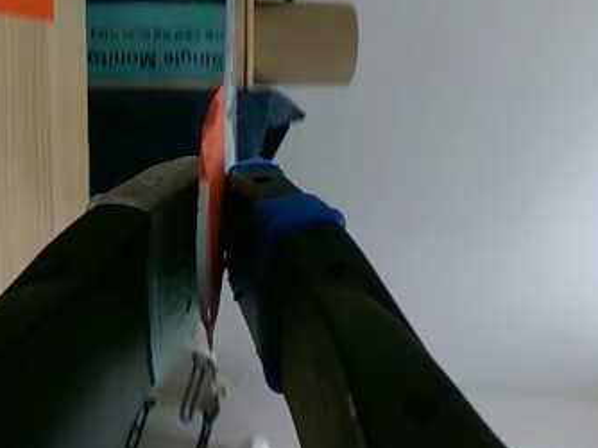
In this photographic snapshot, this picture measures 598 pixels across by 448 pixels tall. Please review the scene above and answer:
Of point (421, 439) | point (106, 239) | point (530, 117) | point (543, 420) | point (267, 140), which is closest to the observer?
point (421, 439)

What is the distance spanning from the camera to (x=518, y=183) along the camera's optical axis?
1.568 m

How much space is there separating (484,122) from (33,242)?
113.0 cm

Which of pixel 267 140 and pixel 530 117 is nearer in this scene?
pixel 267 140

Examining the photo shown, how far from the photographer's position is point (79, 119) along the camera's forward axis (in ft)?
1.676

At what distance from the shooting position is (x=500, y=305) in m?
2.035

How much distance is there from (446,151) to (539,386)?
1335 millimetres

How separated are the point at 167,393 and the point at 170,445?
0.712 ft

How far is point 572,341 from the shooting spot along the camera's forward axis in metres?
2.189

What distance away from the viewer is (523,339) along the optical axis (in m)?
2.203

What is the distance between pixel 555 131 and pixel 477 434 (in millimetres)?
1459

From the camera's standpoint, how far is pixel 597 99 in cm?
134.1

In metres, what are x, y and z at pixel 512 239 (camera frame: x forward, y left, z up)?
(1.747, -0.528, -0.036)

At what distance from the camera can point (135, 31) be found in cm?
56.3

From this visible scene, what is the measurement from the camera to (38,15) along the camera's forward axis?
16.70 inches

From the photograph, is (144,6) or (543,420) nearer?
(144,6)

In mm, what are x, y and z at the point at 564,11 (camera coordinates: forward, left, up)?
(1179, -456, 364)

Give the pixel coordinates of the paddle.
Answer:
[217, 144]
